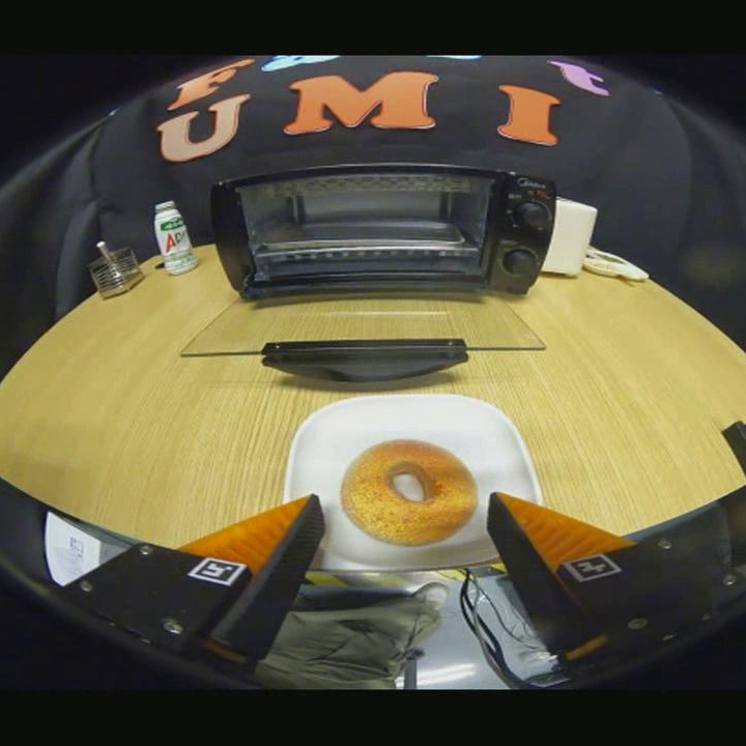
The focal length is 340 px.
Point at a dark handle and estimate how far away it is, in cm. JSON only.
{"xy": [364, 359], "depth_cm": 24.1}
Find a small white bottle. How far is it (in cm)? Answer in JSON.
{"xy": [175, 238], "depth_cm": 46.3}
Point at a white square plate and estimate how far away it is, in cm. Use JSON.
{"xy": [345, 434], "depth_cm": 22.5}
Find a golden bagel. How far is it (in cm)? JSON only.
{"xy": [408, 492], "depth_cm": 18.7}
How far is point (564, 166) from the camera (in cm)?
64.0
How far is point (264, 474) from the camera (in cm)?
19.9
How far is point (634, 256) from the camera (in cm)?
81.4
